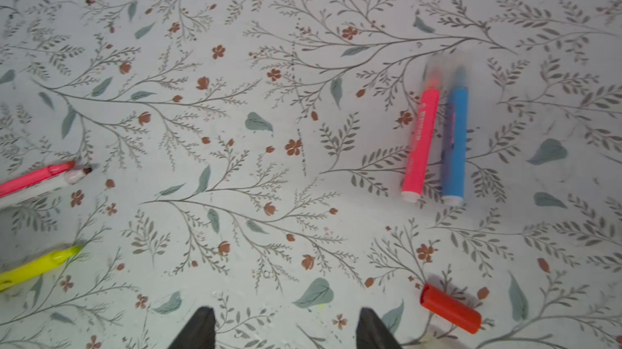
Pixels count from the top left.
(1) Packing a shelf left to right in the order shown in the photo, does the red pen at x=43, y=174 go in before or after the red cap at x=434, y=299?
Solution: before
(2) Which way could the red pen at x=43, y=174 slide in the image and risk hitting the red cap at x=434, y=299, left or right?
Solution: right
(3) Counting everything to the gripper's right as seen by the camera, is the slim pink plastic marker pen at x=429, y=102 one of the things counted?
Solution: yes
(4) Which way should the wrist camera pan, left or right, to push the slim pink plastic marker pen at x=429, y=102 out of the image soonest?
Solution: left
